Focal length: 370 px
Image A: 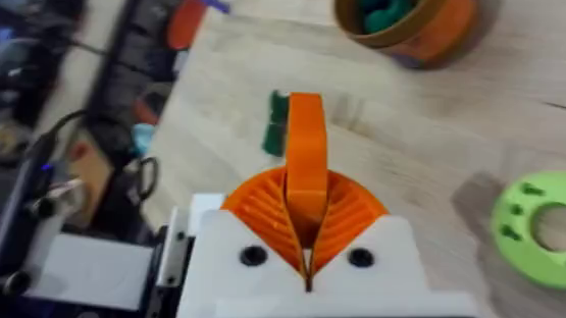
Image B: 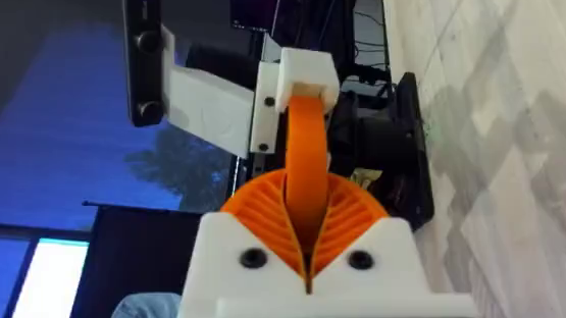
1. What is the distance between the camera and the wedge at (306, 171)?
approx. 6.6 inches
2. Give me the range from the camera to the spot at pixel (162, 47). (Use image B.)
approx. 12.5 inches
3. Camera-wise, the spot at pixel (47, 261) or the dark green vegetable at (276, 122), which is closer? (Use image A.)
the spot at pixel (47, 261)
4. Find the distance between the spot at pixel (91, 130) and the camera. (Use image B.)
approx. 100.9 inches
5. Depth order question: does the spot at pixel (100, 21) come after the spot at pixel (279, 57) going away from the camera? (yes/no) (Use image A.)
yes
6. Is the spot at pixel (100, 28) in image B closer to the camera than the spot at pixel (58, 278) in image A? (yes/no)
no
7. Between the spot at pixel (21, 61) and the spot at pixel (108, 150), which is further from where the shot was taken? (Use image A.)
the spot at pixel (21, 61)
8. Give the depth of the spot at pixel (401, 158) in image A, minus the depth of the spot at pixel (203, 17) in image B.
-95.4 inches
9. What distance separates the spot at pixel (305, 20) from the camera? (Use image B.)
approx. 40.5 inches
